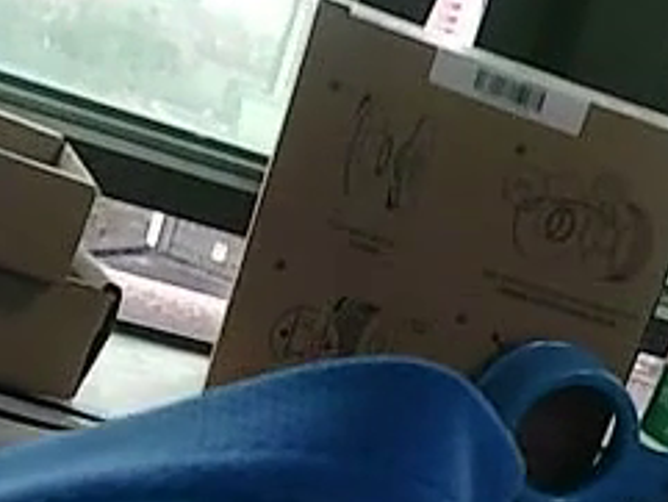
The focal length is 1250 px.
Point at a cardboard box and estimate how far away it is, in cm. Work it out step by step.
Pixel: (467, 206)
Edge pixels: (263, 187), (653, 305)
Size in the image = sqrt((653 - 263)^2 + (305 - 187)^2) = 407 px
Physical size ≈ 19.7 cm
Distance = focal length * physical size / size in the image = 1250 * 19.7 / 407 = 60.5 cm
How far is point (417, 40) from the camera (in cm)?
53.8
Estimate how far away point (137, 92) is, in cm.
89.9
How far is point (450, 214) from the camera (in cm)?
57.3
